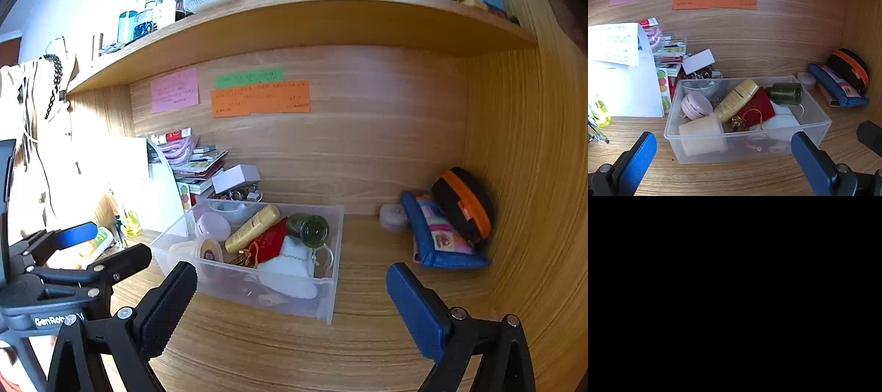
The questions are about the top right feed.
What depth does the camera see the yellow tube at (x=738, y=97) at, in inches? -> Roughly 12.3 in.
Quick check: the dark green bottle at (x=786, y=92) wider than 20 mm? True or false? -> True.
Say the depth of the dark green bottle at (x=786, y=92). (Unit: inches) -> Roughly 11.0 in.
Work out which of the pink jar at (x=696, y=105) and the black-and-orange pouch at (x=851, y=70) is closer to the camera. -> The pink jar.
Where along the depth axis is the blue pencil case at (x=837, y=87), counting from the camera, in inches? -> Roughly 13.8 in.
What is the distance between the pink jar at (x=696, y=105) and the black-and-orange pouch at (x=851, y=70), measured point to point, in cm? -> Roughly 40.0 cm.
